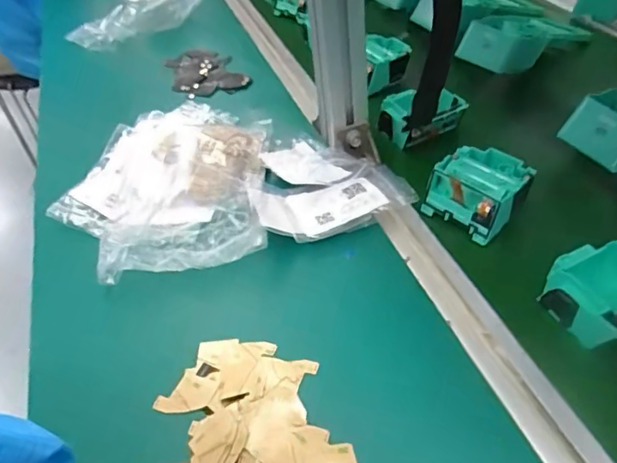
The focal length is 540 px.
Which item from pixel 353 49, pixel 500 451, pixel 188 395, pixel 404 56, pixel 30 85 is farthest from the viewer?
pixel 30 85

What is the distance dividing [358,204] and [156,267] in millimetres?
181

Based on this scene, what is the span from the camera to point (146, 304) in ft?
1.533

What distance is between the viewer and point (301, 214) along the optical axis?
0.489 metres

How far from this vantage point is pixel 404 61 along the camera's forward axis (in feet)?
2.116

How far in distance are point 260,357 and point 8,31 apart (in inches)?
48.55

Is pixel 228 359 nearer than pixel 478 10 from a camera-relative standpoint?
Yes

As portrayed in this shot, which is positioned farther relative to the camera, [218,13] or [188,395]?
[218,13]

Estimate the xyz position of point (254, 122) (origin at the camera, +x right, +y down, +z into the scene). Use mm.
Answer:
(-60, -121, 605)

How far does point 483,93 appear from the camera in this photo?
65.8 cm

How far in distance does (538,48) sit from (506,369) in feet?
1.314

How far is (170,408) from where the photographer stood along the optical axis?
14.82 inches

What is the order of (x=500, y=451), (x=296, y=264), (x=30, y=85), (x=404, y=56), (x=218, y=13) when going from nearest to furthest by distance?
(x=500, y=451)
(x=296, y=264)
(x=404, y=56)
(x=218, y=13)
(x=30, y=85)

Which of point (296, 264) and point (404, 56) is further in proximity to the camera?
point (404, 56)

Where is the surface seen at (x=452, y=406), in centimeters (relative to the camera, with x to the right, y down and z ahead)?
(9.9, 12.0, 36.3)

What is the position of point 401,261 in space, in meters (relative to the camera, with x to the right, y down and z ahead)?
(0.078, 0.025, 0.447)

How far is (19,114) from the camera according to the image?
154.9cm

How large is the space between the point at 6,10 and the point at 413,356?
1.270 metres

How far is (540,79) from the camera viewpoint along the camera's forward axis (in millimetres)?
634

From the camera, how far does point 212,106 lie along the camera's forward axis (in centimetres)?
67.3

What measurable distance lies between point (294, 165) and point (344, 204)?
0.252 ft

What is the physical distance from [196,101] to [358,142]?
0.252 m

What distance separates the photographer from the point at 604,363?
405mm
